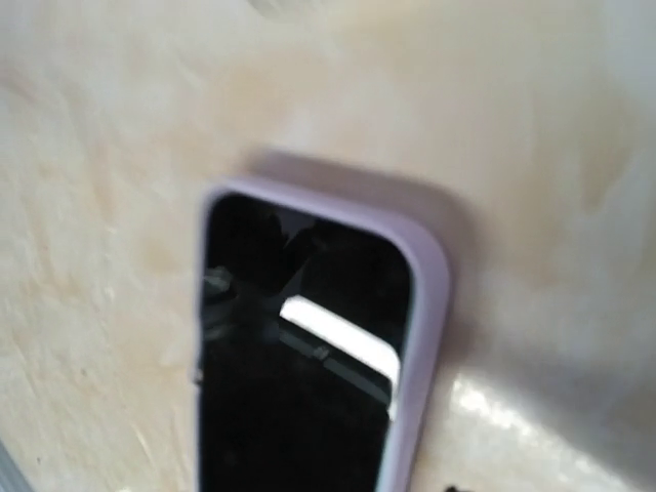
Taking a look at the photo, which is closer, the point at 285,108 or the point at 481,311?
the point at 481,311

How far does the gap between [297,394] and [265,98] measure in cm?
8.0

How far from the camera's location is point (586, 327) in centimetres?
9.8

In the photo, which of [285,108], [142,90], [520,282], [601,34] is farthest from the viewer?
[142,90]

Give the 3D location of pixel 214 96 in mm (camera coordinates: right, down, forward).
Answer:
(-33, -45, 153)

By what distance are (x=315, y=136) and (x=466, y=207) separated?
44 millimetres

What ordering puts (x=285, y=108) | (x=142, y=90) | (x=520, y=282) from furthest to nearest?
(x=142, y=90), (x=285, y=108), (x=520, y=282)

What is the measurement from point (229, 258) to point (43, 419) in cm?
24.6

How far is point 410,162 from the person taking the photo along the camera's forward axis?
0.381 feet

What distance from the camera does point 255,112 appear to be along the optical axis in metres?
0.14

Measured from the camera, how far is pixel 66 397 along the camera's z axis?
0.27 metres

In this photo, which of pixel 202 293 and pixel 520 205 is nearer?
pixel 520 205

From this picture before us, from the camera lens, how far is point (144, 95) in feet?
0.58

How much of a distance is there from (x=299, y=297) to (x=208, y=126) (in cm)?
6.4

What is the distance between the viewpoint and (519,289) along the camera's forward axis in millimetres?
106

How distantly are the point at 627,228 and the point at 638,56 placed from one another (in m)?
0.03

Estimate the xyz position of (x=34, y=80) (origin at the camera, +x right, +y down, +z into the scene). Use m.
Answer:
(-0.145, -0.083, 0.236)

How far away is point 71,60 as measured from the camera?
0.685 ft

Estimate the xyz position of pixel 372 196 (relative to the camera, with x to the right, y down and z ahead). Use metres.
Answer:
(0.012, -0.012, 0.124)

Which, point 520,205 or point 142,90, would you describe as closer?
point 520,205

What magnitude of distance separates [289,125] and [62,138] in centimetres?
14.2

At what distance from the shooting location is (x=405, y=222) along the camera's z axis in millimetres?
115

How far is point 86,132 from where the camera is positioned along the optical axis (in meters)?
0.21
